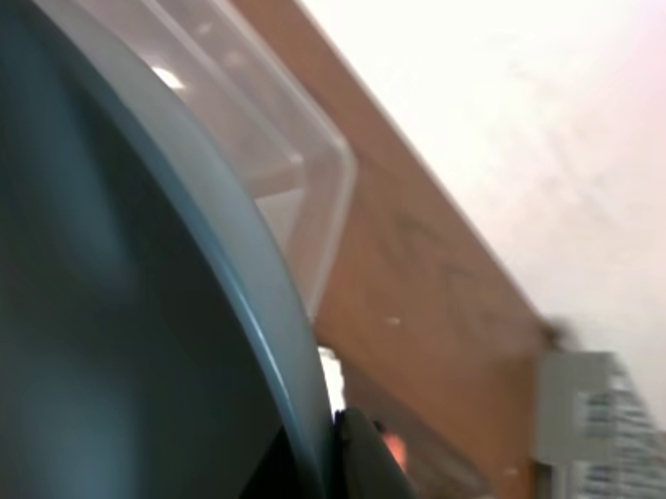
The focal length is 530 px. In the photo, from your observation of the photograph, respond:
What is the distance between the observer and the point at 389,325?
51.3cm

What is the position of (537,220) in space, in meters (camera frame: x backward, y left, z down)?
(-0.675, -0.259, -0.036)

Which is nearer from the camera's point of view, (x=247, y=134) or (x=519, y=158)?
(x=247, y=134)

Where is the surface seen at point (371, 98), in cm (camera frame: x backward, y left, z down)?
(-57.4, -4.1, -16.3)

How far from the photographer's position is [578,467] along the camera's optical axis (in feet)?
2.176

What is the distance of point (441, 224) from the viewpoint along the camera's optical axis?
64.8cm

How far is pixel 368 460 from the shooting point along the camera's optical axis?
7.0 centimetres

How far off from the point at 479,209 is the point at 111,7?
51.1 cm

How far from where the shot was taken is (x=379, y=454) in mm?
72

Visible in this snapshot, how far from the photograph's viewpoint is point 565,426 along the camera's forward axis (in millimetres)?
706

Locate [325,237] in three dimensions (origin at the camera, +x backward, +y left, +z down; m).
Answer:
(-0.297, 0.004, -0.007)

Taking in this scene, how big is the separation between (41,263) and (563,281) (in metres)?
0.760

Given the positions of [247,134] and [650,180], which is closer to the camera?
[247,134]

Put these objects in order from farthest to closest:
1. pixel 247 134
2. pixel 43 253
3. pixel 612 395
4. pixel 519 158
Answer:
pixel 612 395 → pixel 519 158 → pixel 247 134 → pixel 43 253

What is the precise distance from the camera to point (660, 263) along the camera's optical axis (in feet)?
2.268

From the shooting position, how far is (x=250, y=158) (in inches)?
13.31

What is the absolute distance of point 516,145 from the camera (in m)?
0.583

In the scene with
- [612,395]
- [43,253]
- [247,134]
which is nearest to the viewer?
[43,253]

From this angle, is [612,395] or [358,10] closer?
[358,10]

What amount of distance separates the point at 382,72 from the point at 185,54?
0.294m

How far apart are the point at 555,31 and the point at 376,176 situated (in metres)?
0.209

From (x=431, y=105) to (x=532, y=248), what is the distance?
0.275 metres

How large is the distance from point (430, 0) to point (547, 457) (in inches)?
22.65
